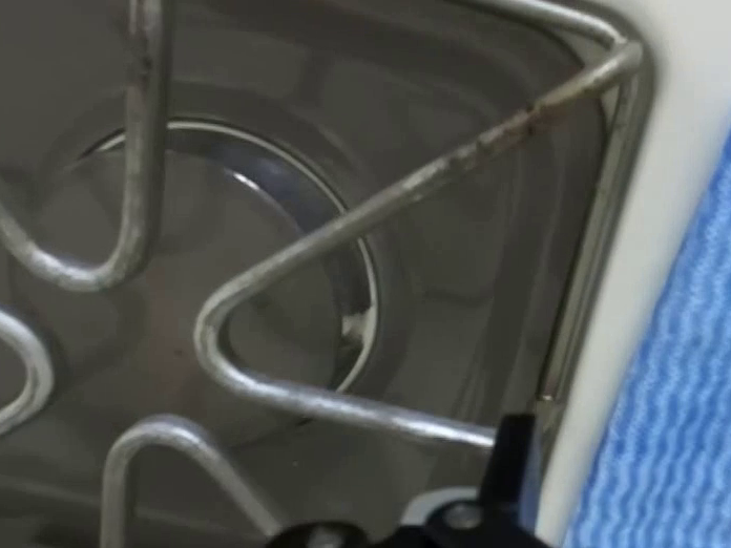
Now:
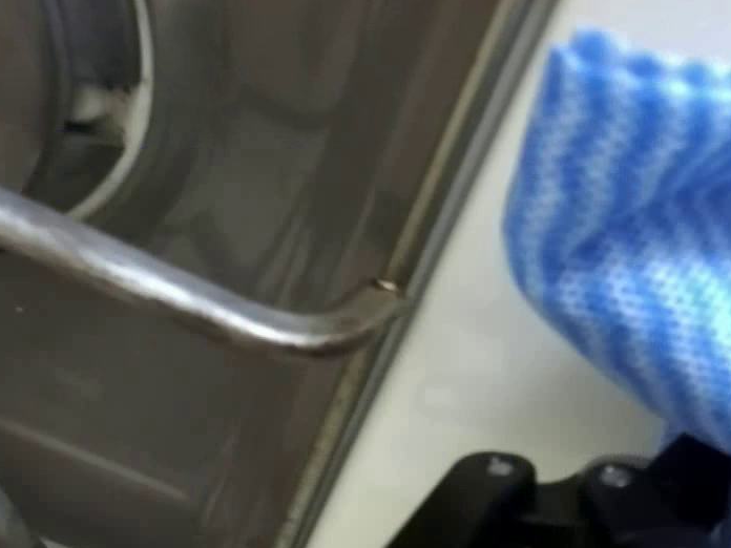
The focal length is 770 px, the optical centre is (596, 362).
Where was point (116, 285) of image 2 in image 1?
[415, 433]
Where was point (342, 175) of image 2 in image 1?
[502, 331]
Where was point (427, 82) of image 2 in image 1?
[547, 264]
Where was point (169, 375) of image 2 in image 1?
[401, 484]
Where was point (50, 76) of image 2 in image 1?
[332, 317]
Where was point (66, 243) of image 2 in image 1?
[385, 415]
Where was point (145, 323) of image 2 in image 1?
[381, 453]
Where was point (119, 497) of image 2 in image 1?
out of view
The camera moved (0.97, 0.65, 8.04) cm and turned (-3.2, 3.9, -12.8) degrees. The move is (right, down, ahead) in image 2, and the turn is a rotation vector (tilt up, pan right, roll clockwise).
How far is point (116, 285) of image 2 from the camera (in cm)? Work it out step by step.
In image 1: (415, 433)
Lens distortion: small
Without the rotation = (415, 433) rotated by (3.2, -3.9, 12.8) degrees = (353, 343)
Disparity in x = 353 - 116 = 237 px
Pixels from centre = 353 - 596 = -243 px
Depth = (focal length × move right - pixels from centre × move ahead) / disparity = (770 × 0.97 - (-243) × 8.04) / 237 = (746.9 - (-1953.72)) / 237 = 2700.62 / 237 = 11.4 cm
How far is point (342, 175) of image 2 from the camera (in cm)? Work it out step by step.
In image 1: (502, 331)
Lens distortion: small
Without the rotation = (502, 331) rotated by (3.2, -3.9, 12.8) degrees = (462, 261)
Disparity in x = 462 - 342 = 120 px
Pixels from centre = 462 - 596 = -134 px
Depth = (focal length × move right - pixels from centre × move ahead) / disparity = (770 × 0.97 - (-134) × 8.04) / 120 = (746.9 - (-1077.36)) / 120 = 1824.26 / 120 = 15.2 cm
